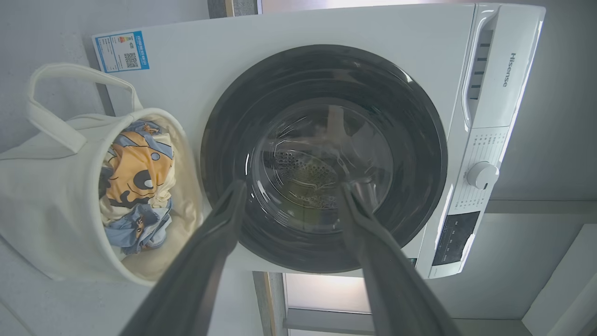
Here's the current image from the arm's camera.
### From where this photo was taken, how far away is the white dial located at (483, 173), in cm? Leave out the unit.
49.1

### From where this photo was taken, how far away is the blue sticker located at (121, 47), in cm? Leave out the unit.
43.4

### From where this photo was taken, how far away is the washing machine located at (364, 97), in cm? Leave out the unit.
42.2

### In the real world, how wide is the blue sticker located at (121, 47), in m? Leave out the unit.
0.068

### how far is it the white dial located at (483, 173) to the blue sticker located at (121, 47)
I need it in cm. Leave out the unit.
79.0

